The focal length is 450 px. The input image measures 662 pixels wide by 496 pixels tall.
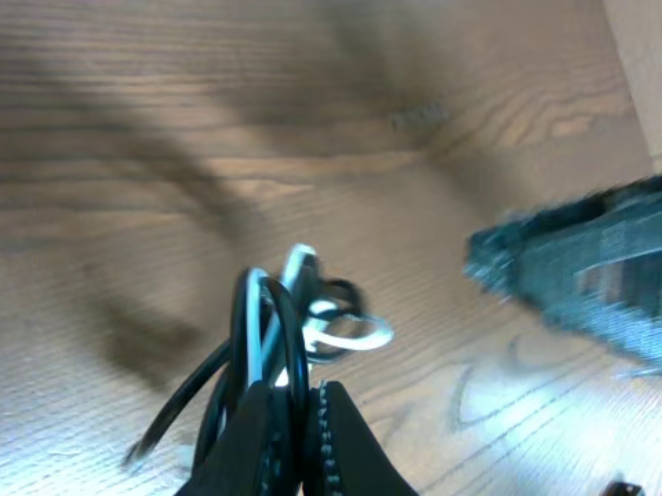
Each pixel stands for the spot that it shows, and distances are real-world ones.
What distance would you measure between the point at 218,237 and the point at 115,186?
67 millimetres

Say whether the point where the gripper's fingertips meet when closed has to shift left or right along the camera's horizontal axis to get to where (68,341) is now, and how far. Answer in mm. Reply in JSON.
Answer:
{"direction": "left", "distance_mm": 127}

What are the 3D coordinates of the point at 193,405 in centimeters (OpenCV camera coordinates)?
(-7.9, 9.1, 25.2)

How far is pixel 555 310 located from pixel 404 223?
0.263 metres

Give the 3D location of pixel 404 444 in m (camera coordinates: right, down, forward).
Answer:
(0.055, 0.148, 0.341)

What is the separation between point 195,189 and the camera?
0.273 metres

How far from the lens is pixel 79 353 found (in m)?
0.222

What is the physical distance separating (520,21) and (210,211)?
18.96 inches

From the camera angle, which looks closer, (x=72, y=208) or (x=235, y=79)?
(x=72, y=208)

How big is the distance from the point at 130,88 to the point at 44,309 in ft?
0.446

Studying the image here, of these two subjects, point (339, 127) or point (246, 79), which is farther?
point (339, 127)

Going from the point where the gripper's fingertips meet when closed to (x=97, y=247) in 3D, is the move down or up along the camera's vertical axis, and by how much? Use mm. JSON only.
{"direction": "up", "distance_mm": 34}

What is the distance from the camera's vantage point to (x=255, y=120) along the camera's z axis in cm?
30.8

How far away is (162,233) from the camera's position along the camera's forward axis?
0.843 feet

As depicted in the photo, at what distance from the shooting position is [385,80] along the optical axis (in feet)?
1.289

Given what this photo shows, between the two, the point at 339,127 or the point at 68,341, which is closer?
the point at 68,341

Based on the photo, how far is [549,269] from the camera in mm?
115

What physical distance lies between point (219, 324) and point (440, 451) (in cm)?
21.4

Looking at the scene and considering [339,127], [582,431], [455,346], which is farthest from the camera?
[582,431]

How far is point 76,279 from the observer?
0.742 ft

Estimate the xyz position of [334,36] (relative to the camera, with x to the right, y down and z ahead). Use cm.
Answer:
(0.2, -17.3, 36.5)

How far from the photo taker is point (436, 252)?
39.6 cm

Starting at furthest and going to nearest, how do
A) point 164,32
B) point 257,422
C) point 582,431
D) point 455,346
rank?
point 582,431 → point 455,346 → point 164,32 → point 257,422

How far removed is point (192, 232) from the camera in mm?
268

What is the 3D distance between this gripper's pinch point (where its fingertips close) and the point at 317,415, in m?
0.009

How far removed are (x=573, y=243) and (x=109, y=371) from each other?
221mm

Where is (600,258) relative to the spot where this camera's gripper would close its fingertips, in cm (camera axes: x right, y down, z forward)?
(7.2, -3.1, 1.7)
